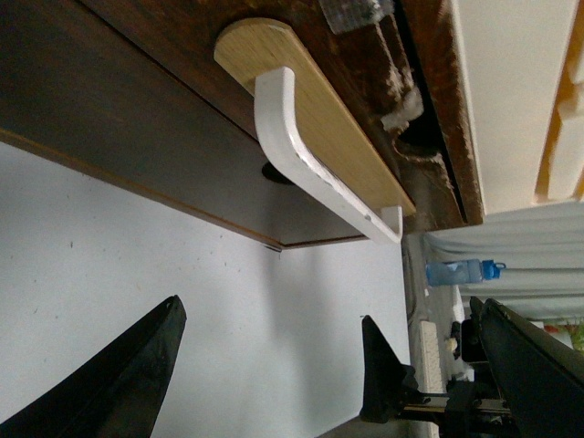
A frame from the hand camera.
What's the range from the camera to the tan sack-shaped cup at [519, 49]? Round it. I don't see the tan sack-shaped cup anywhere in the frame.
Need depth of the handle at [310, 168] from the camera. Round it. 13 centimetres.
